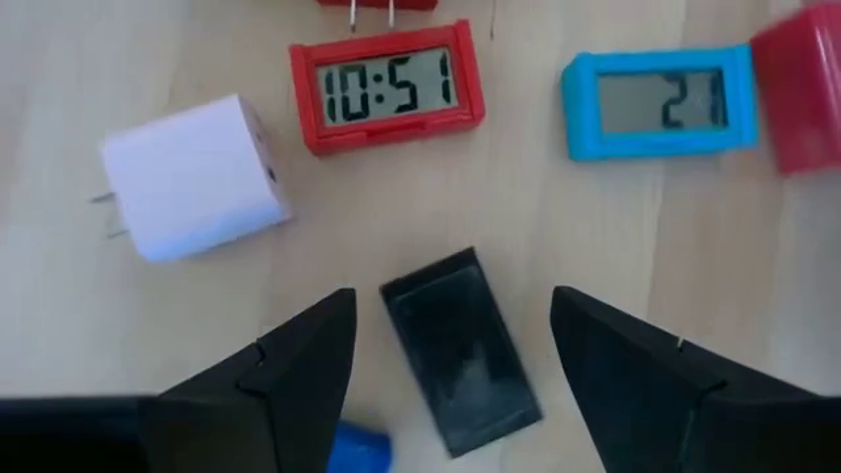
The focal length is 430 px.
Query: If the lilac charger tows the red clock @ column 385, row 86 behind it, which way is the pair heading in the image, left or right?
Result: left
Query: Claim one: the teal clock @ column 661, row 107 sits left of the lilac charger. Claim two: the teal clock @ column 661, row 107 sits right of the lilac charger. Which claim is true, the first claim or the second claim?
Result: the second claim
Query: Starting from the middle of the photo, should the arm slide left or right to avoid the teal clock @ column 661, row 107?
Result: left
